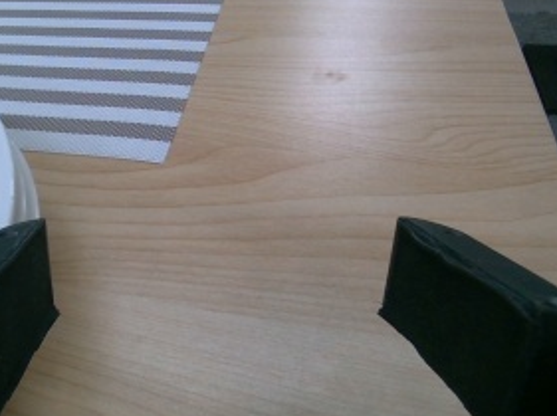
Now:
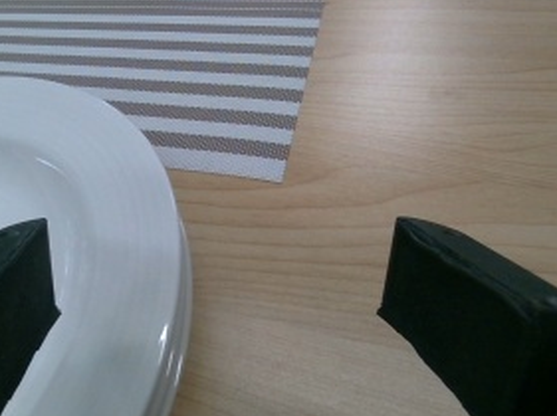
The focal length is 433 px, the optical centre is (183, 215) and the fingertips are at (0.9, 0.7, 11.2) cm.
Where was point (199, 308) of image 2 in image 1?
[69, 287]
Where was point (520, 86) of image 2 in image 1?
[394, 67]
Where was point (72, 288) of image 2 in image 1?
out of view
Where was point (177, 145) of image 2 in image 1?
[61, 130]
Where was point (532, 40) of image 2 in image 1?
[409, 24]
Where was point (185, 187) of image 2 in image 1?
[70, 171]
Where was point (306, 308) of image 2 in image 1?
[172, 282]
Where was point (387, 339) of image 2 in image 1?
[246, 308]
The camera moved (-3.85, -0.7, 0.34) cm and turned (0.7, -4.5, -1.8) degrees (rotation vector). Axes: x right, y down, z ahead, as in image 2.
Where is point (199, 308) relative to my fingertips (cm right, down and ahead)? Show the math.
Match in image 1: (69, 287)
Lens distortion: small
Corrected for the turn = (69, 287) rotated by (-0.7, 4.5, 1.8) degrees = (102, 288)
Parallax in x = 102 - 199 = -97 px
Pixels from centre = 102 - 183 = -81 px
Depth = (focal length * move right - pixels from centre * move ahead) / parallax = (433 * (-3.85) - (-81) * 0.34) / (-97) = (-1667.05 - (-27.54)) / (-97) = -1639.51 / (-97) = 16.9 cm
Right of the camera = (x - centre x) * depth / focal length = (199 - 183) * 16.9 / 433 = 0.6 cm
Down from the camera = (y - centre y) * depth / focal length = (308 - 215) * 16.9 / 433 = 3.6 cm
From the fingertips = (right, down, depth) - fingertips = (0.6, 3.6, 16.9) - (0.9, 0.7, 11.2) = (-0.3, 2.9, 5.7) cm
Would the fingertips close on that exact spot? no
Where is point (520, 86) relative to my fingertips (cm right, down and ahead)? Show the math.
Match in image 1: (394, 67)
Lens distortion: small
Corrected for the turn = (394, 67) rotated by (-0.7, 4.5, 1.8) degrees = (442, 74)
Parallax in x = 442 - 520 = -78 px
Pixels from centre = 442 - 183 = 259 px
Depth = (focal length * move right - pixels from centre * move ahead) / parallax = (433 * (-3.85) - 259 * 0.34) / (-78) = (-1667.05 - 88.06) / (-78) = -1755.11 / (-78) = 22.5 cm
Right of the camera ~ 17.7 cm
Down from the camera ~ -6.8 cm
From the fingertips = (right, down, depth) - fingertips = (17.7, -6.8, 22.5) - (0.9, 0.7, 11.2) = (16.8, -7.5, 11.3) cm
Would the fingertips close on that exact spot? no
